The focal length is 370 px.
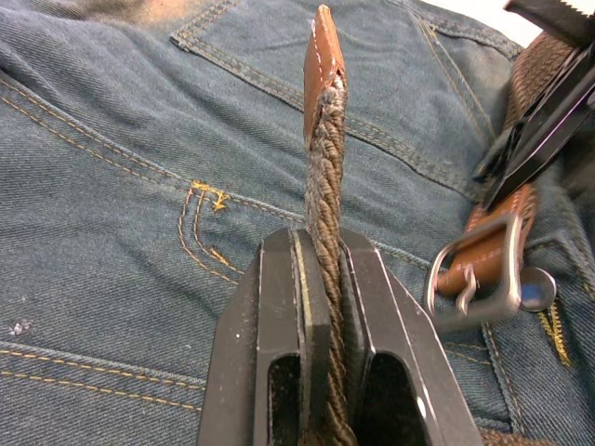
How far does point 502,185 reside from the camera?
0.16 meters

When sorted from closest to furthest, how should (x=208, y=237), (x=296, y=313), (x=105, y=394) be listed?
(x=296, y=313), (x=105, y=394), (x=208, y=237)

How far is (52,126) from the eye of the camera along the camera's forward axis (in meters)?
0.17

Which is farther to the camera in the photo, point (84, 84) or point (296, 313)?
point (84, 84)

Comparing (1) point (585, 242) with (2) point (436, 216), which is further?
(2) point (436, 216)

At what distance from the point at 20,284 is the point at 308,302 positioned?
0.13m

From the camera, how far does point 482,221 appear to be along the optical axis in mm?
164

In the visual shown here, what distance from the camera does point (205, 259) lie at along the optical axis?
0.496 feet

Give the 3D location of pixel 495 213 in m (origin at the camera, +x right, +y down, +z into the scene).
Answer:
(0.087, -0.003, 0.158)

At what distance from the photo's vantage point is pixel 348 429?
62mm

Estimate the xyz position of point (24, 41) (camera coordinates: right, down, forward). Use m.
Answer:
(-0.137, -0.091, 0.183)

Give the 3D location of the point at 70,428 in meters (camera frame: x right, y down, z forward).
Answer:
(-0.075, 0.069, 0.120)

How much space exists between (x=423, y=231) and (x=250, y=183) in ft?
0.28

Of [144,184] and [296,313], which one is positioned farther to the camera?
[144,184]

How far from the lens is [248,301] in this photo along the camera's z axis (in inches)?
2.53

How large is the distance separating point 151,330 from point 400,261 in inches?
4.15

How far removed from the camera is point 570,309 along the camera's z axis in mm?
137

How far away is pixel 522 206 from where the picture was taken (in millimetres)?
146

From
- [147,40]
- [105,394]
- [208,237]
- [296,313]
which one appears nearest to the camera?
[296,313]

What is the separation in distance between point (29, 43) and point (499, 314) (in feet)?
0.80

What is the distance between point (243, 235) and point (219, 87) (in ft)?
0.32

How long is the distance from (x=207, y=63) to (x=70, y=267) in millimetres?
139

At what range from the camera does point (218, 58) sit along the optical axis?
8.71 inches
